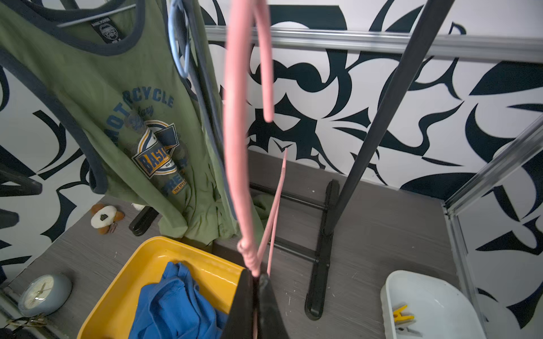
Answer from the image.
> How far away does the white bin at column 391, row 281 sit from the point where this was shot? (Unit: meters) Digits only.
0.430
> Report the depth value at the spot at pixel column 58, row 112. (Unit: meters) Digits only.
0.284
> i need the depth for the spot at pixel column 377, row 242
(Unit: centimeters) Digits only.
54.6
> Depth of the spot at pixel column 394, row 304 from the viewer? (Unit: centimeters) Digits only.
42.9
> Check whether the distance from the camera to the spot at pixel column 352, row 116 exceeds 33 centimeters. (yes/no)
Yes.
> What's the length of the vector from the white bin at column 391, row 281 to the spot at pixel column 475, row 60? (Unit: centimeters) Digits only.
48.4
